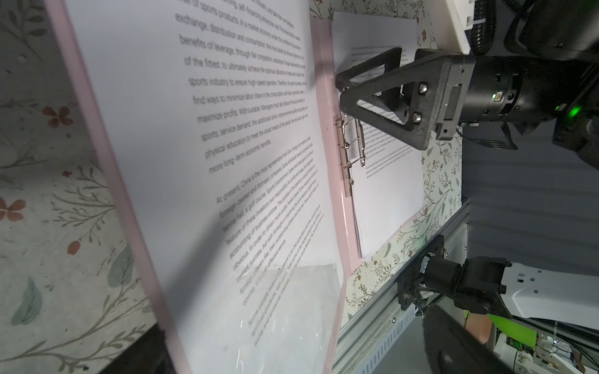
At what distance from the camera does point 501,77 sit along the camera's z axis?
8.04 inches

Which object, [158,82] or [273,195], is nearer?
[158,82]

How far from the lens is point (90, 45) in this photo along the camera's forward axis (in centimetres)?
6.4

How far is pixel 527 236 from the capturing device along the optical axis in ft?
1.990

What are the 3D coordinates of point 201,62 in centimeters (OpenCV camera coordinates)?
(-3.9, -4.7, 9.7)

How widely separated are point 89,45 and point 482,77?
26.4 cm

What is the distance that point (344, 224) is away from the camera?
0.321 metres

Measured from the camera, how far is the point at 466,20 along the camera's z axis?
0.648ft

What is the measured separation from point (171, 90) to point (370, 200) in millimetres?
317

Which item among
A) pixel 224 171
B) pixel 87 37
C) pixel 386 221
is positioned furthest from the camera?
pixel 386 221

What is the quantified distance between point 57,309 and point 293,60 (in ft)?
0.757

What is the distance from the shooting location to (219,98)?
0.354ft

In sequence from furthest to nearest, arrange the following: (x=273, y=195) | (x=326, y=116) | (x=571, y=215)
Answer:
(x=571, y=215), (x=326, y=116), (x=273, y=195)

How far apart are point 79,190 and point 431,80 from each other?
24.9 centimetres

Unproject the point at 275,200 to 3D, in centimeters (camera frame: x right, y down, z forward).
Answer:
(-1.6, 0.8, 15.9)

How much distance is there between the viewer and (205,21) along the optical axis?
9.9 cm

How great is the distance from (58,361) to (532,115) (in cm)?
40.9

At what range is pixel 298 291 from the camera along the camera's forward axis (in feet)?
0.596

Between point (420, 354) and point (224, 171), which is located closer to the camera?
point (224, 171)

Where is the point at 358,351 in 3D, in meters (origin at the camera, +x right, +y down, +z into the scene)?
(0.094, 0.244, 0.383)

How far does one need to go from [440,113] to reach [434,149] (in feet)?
1.183

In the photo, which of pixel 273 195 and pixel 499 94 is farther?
pixel 499 94

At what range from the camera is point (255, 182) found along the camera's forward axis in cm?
13.9
